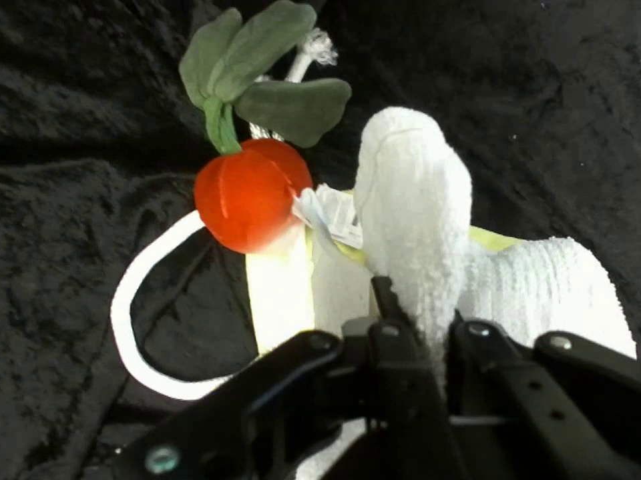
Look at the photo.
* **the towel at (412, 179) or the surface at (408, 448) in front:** The surface at (408, 448).
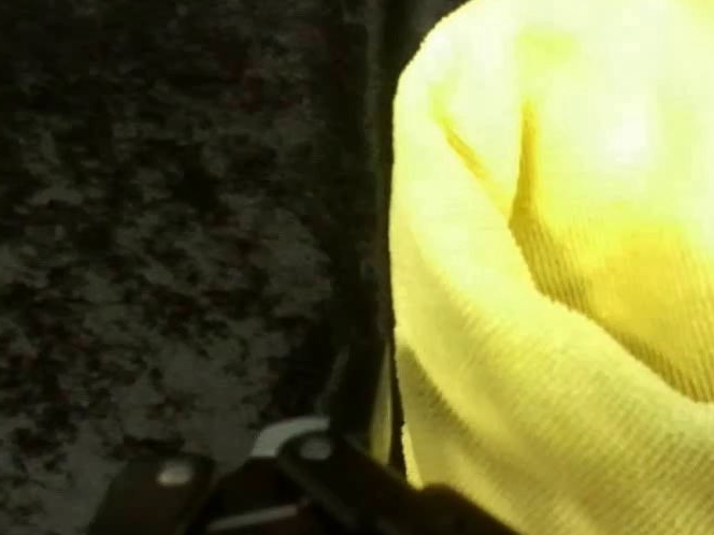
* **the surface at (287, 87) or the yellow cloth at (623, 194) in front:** The yellow cloth at (623, 194).
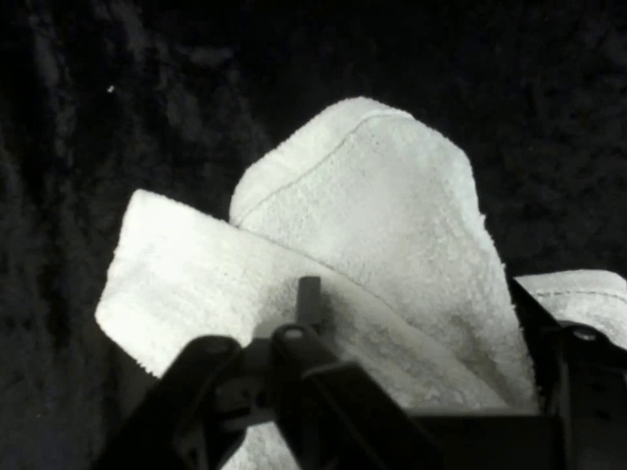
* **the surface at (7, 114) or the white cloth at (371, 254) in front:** The white cloth at (371, 254).
